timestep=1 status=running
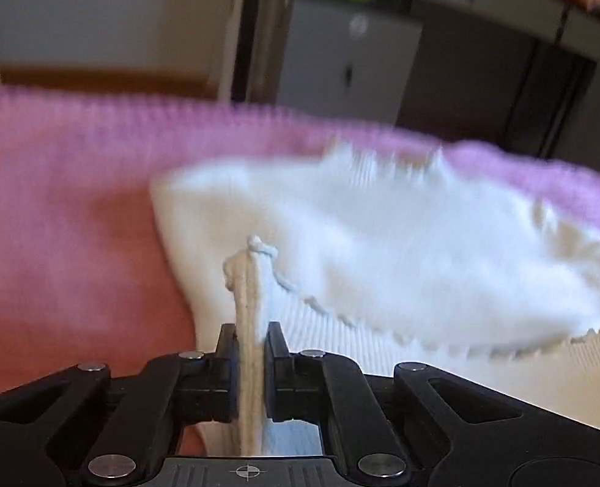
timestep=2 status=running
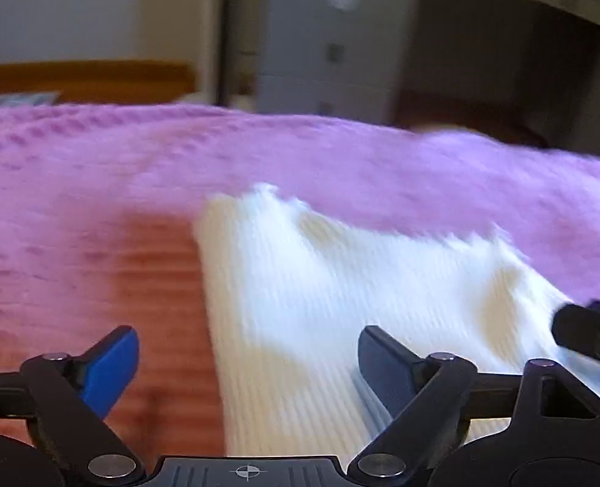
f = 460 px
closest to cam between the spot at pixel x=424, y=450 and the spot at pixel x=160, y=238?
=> The spot at pixel x=424, y=450, I think.
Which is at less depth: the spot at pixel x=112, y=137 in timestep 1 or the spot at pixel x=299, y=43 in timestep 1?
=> It's the spot at pixel x=112, y=137 in timestep 1.
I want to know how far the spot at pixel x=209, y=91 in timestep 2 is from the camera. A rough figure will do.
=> It's 55 in away.
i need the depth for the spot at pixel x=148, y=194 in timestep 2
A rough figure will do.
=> It's 11 in away.
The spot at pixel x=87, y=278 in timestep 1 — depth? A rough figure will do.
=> 10 in.
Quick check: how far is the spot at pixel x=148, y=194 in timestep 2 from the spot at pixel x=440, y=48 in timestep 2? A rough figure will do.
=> 61 in or so.
